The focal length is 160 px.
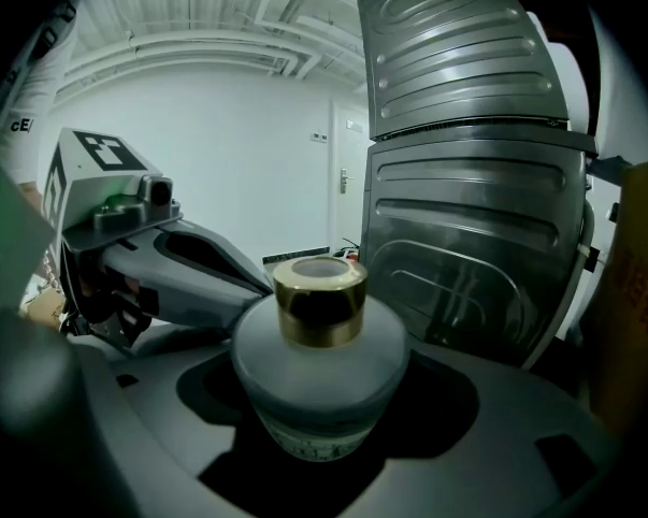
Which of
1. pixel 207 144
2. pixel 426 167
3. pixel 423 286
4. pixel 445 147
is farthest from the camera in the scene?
pixel 207 144

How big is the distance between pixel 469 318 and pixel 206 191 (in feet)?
6.259

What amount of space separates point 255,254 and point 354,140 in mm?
1951

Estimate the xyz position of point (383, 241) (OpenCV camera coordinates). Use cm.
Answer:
(16.8, -5.1, 44.7)

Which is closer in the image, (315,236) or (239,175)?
(239,175)

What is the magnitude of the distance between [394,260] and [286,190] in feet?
5.241

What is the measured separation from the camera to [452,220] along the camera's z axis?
0.278 meters

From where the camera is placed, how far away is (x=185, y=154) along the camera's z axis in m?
1.071

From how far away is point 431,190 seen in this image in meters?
0.302

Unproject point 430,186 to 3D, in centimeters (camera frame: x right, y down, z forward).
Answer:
(23.0, -15.8, 30.1)

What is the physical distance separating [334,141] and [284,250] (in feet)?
4.936

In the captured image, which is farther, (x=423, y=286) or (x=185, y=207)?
(x=185, y=207)

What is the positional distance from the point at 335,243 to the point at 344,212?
17.53 inches

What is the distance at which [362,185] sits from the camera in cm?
220.1

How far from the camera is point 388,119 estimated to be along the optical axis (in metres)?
0.338

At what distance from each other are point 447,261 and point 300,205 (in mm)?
1732

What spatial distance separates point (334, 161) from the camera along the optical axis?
186.9 cm

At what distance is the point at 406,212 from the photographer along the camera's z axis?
0.366m

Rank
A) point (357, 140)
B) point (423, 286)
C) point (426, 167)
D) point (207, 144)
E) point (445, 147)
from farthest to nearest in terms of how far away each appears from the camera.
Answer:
point (357, 140)
point (207, 144)
point (423, 286)
point (426, 167)
point (445, 147)

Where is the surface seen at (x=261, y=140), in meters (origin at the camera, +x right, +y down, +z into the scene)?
(-0.631, -1.212, 1.390)

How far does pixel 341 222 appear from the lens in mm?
2198

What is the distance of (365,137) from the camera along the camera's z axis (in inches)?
77.90

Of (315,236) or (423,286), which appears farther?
(315,236)
